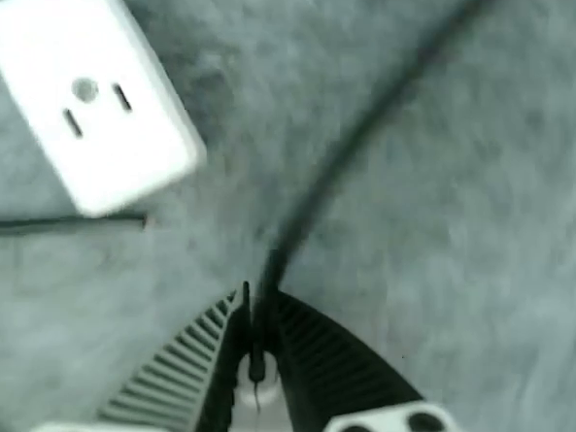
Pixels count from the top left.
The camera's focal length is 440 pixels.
Need the closer of the point at (563, 65) and the white outlet block at pixel (94, 102) to the camera.
the white outlet block at pixel (94, 102)

Can you tell how far the point at (96, 37) is from the camera? Measure in mm. Roughly is fine.
about 87 mm

How far back from the lens is the point at (98, 77)? Measure in mm. Roughly is fine.
about 88 mm

Measure how far the point at (310, 388) and the point at (98, 77) are from each other. Measure in mm. Roughly is fine.
about 74 mm

How far from the camera would you say the point at (310, 388) is? Measure in mm. Roughly is fine.
about 86 mm

